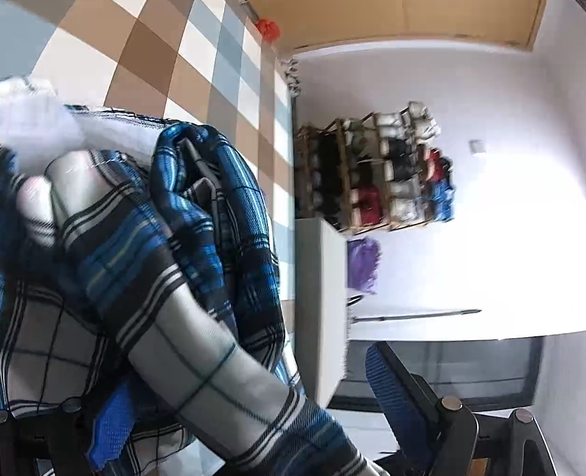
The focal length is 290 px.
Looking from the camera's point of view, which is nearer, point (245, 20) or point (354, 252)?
point (245, 20)

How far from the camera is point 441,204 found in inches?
53.26

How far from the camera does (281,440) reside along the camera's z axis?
0.085 m

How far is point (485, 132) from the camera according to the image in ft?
4.805

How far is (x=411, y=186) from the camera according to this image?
4.495ft

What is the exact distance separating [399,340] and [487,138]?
4.469 ft

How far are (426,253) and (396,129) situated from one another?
27.35 inches

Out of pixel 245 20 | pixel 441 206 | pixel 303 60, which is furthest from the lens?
pixel 303 60

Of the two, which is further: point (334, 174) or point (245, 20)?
point (334, 174)

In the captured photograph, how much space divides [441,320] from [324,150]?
116.8 centimetres

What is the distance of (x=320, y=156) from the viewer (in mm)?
1626

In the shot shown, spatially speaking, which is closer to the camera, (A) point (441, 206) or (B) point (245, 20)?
(B) point (245, 20)

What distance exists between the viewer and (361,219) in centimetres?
147.4

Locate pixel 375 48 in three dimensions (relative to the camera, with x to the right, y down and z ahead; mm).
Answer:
(644, -1399, 1752)

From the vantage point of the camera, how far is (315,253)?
591 millimetres

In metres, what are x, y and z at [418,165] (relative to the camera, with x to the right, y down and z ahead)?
(0.642, -0.377, 1.353)

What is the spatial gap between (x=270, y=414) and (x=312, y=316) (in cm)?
50.7

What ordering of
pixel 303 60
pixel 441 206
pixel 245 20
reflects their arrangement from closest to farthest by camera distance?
pixel 245 20, pixel 441 206, pixel 303 60

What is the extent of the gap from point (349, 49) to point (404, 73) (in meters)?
0.442

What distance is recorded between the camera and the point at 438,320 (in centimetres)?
145.8

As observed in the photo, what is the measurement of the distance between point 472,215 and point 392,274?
60.9 cm

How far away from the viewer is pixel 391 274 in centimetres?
156.8

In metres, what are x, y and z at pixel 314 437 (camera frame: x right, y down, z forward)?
(0.010, 0.073, 0.090)
